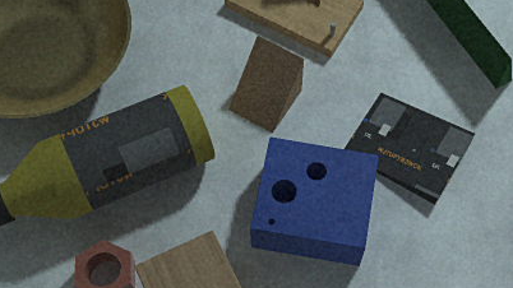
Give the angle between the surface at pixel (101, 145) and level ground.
Around 7°
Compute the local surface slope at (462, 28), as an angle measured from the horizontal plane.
Around 90°
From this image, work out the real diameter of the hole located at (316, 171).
Around 1.5 cm
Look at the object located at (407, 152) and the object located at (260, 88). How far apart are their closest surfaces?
Around 5.5 cm
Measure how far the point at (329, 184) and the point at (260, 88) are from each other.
Around 10.5 cm
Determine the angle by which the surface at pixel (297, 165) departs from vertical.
Around 90°
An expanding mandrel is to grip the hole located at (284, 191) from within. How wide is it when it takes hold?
Around 1.8 cm
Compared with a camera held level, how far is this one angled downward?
Around 64°
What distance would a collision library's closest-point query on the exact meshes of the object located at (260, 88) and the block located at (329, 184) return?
Around 2.3 cm
